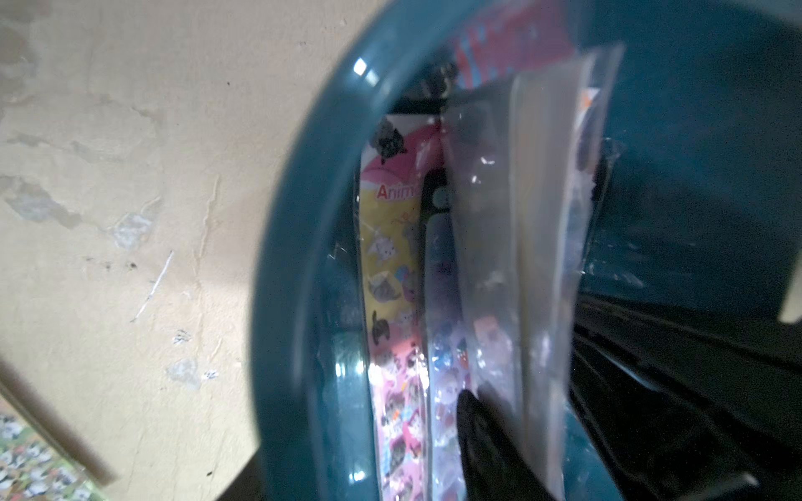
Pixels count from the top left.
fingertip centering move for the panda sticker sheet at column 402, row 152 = Right by 0.6 cm, then up by 6.7 cm
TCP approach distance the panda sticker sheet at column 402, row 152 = 5.8 cm
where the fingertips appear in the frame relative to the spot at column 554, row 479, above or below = Above
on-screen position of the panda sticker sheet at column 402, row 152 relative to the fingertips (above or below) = Above
